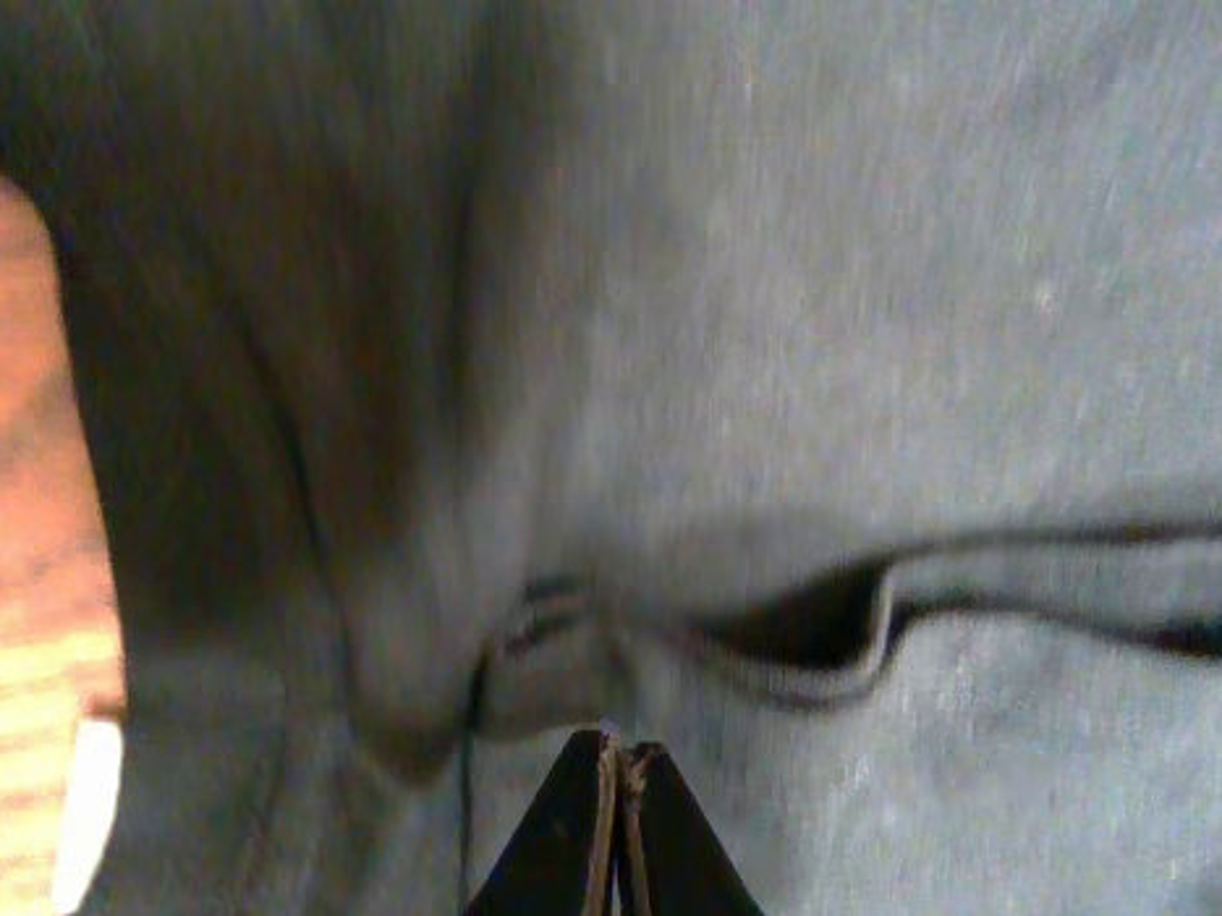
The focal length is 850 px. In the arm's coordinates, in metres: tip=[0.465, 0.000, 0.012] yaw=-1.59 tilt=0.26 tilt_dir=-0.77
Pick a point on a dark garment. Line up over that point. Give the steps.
Dark garment: pixel (781, 383)
Going straight down, the gripper lands at: (592, 697)
Gap right in the image ~ 0.023 m
Gap up in the image ~ 0.041 m
Image right, in the arm's axes = (cos(yaw), sin(yaw)) = (cos(-1.59), sin(-1.59)) = (-0.019, -1.000)
Image up, in the arm's axes = (-sin(yaw), cos(yaw)) = (1.000, -0.019)
Move = gap right * image right + gap up * image up = 0.023 * (-0.019, -1.000) + 0.041 * (1.000, -0.019) = (0.041, -0.024) m
New position = tip + move = (0.465, 0.000) + (0.041, -0.024) = (0.506, -0.024) m
Distance to move = sqrt(0.041**2 + (-0.024)**2) = 0.048 m
Lined up before the move (within 0.02 m)? 0.048 >= 0.02, so no
